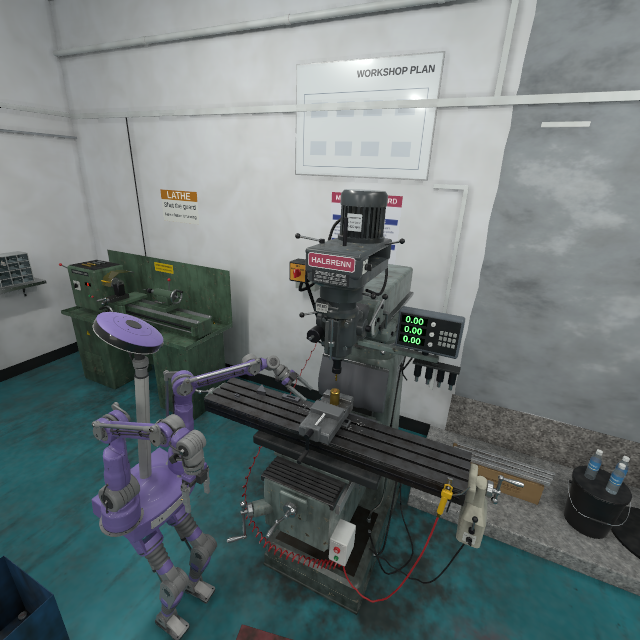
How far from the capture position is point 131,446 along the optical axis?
3.13m

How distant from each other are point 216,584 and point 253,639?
447 millimetres

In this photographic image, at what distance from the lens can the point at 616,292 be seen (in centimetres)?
243.0

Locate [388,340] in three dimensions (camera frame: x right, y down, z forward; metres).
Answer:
(0.390, 0.117, 2.078)

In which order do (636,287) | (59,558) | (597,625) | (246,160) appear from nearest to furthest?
(597,625), (59,558), (636,287), (246,160)

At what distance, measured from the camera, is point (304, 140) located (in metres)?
3.01

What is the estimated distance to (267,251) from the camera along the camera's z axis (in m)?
3.53

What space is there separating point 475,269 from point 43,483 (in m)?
3.62

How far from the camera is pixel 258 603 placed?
6.661 feet

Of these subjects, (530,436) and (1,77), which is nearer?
(530,436)

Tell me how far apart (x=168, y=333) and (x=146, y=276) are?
91.2 cm

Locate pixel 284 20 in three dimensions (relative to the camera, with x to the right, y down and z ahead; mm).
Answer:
(-265, -2233, 2724)

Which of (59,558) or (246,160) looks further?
(246,160)

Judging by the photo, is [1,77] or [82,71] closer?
[1,77]

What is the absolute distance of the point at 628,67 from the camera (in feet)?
6.79

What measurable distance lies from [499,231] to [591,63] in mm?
1033

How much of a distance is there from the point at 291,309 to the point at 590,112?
8.673ft

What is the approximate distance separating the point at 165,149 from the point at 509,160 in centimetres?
313.5

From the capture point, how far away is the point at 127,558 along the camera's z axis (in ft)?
7.33

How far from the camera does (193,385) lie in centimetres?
163.6

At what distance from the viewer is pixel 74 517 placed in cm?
248.0

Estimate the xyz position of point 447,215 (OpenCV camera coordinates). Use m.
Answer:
(0.953, -0.781, 2.731)

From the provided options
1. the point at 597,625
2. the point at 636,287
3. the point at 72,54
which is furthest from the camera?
the point at 72,54
